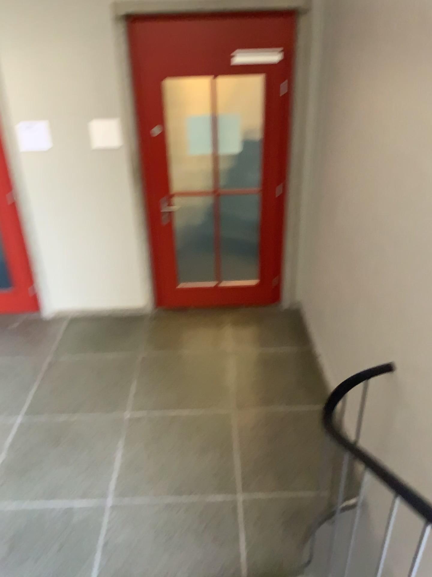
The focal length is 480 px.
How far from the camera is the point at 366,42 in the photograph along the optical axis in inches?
92.9

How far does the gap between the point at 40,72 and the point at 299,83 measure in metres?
1.89

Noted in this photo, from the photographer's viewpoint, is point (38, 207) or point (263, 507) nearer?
point (263, 507)

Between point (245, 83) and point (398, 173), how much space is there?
197cm

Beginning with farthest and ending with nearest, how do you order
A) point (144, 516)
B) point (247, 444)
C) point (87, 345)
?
1. point (87, 345)
2. point (247, 444)
3. point (144, 516)

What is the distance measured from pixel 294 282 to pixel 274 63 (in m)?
1.77

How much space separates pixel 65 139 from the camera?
145 inches

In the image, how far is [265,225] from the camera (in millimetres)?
4078

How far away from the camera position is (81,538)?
2.47 meters

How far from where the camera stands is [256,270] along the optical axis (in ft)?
14.1

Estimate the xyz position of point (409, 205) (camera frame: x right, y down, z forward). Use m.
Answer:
(0.77, -0.33, 1.90)

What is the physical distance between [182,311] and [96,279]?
825mm

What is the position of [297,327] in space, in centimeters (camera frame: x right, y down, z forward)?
(70, 35, 418)

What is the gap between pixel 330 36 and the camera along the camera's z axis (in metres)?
3.04

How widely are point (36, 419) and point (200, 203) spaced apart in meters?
2.09

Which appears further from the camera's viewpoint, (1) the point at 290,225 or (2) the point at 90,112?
(1) the point at 290,225

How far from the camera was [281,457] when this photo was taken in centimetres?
289

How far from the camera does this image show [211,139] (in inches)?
149

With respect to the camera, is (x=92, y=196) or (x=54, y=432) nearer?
(x=54, y=432)

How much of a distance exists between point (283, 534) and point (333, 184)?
6.74 ft

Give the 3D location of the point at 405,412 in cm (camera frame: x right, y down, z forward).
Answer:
(80, 53, 204)

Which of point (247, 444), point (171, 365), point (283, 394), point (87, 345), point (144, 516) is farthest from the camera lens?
point (87, 345)

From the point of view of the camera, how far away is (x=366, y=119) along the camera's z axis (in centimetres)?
239
